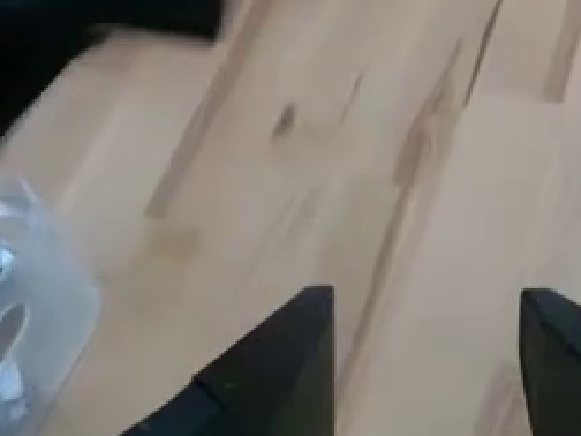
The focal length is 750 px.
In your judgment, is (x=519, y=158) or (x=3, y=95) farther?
(x=519, y=158)

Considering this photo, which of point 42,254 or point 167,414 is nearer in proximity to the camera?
point 167,414

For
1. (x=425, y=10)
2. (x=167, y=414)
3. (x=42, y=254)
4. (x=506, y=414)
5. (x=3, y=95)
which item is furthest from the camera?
(x=425, y=10)

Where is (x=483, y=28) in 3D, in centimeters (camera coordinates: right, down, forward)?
(9.9, -9.7, 37.4)

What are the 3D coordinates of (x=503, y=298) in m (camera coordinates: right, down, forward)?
(0.090, 0.034, 0.309)

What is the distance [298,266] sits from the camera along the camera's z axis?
1.105ft

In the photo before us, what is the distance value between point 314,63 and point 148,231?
12.0cm

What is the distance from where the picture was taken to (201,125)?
383mm

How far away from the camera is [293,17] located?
0.404m

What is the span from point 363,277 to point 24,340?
140 millimetres

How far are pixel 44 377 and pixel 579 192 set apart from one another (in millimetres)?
245

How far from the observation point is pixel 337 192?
349 millimetres

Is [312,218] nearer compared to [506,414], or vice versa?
[506,414]

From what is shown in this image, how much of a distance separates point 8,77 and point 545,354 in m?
0.168

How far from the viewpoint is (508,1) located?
0.379 m

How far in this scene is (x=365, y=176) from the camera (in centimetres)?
35.0

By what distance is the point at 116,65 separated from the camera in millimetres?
414

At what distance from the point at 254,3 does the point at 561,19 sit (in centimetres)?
16.6

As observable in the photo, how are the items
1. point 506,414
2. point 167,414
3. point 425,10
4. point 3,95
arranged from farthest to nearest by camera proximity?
1. point 425,10
2. point 506,414
3. point 3,95
4. point 167,414

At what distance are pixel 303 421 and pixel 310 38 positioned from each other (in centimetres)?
33.7

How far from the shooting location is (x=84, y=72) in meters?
0.416

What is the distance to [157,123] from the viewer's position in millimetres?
389

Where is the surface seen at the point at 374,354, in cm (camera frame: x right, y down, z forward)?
(3.6, 5.6, 31.1)
